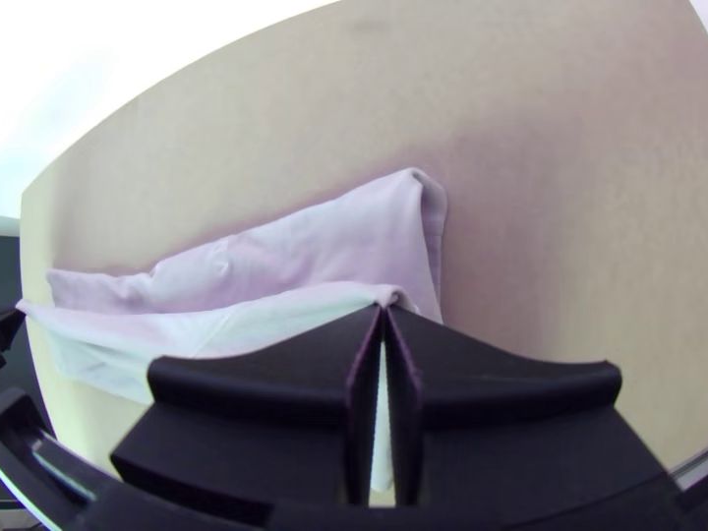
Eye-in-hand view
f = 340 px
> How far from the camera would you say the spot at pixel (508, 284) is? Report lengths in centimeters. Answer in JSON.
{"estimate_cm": 18.9}
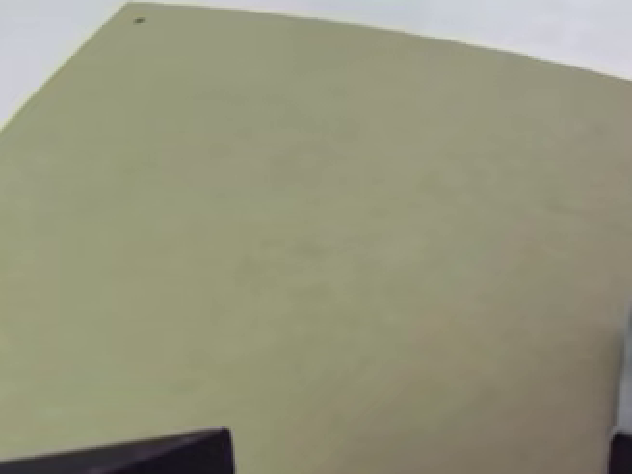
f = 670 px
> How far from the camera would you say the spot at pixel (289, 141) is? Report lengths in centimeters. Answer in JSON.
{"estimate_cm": 31.7}
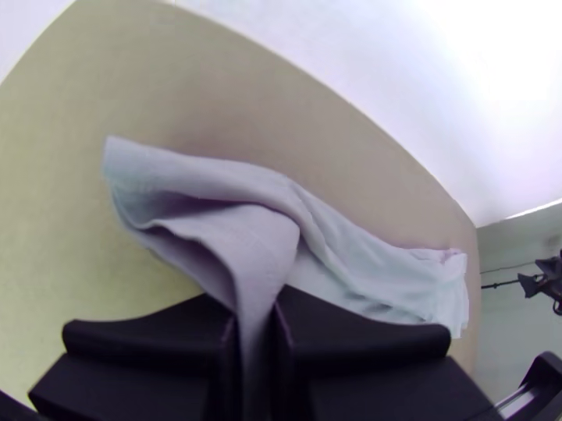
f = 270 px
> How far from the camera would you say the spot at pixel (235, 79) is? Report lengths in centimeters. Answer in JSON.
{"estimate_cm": 25.1}
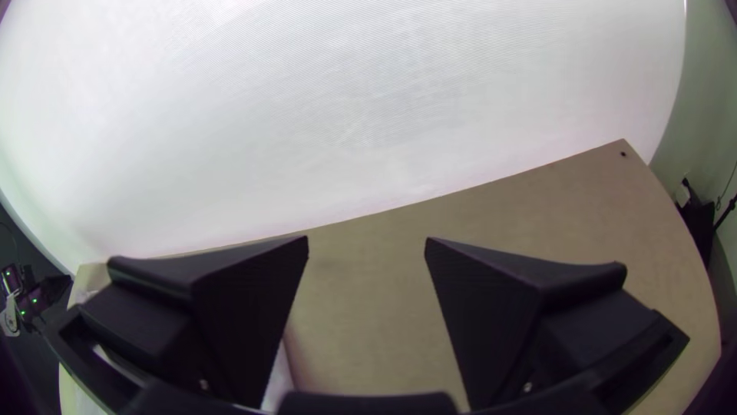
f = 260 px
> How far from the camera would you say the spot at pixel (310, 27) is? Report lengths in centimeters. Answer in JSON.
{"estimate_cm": 14.6}
